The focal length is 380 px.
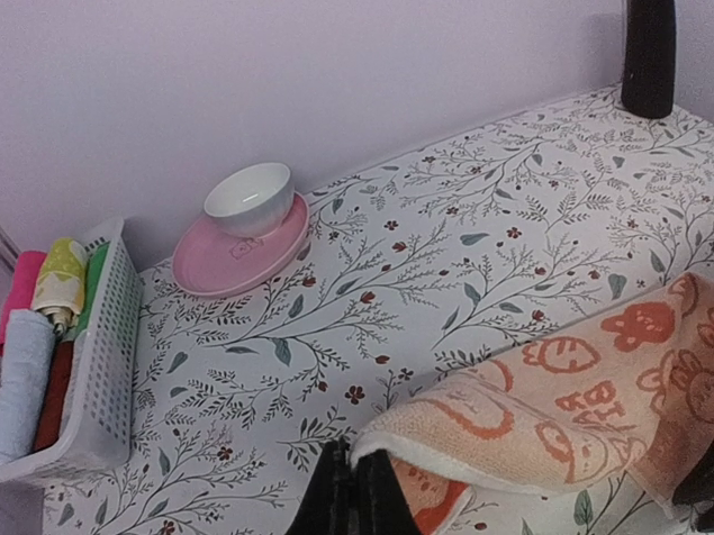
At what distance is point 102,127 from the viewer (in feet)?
1.32

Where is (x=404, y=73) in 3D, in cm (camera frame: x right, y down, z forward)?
(6.8, -27.5, 49.6)

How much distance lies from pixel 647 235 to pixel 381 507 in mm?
416

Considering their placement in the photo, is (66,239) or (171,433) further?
(66,239)

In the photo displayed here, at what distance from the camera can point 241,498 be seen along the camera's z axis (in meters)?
0.26

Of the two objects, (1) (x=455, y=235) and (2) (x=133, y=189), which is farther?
(2) (x=133, y=189)

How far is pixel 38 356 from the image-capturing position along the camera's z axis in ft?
1.00

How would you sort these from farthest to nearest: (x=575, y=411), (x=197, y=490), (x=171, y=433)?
(x=171, y=433) > (x=197, y=490) > (x=575, y=411)

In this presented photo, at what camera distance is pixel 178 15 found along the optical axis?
0.36 m

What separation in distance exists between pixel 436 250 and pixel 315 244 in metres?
0.15

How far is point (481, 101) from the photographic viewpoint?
1.834 feet

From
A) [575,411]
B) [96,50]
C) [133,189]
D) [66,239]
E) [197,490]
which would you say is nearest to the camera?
[575,411]

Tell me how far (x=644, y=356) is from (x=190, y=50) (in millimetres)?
563

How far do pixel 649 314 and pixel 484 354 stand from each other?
0.15m

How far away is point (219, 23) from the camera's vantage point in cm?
38.0

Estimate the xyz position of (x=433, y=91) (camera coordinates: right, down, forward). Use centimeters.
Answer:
(11.5, -26.3, 52.6)

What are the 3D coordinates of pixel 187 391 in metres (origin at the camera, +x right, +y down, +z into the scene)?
(-0.173, 0.127, 0.352)

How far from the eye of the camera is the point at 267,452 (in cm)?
28.9

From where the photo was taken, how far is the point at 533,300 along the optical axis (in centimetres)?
32.4

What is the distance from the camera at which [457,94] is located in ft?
1.77

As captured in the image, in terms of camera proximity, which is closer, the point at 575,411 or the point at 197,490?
the point at 575,411

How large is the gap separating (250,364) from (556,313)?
29.1cm

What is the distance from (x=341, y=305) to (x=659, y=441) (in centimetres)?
31.1
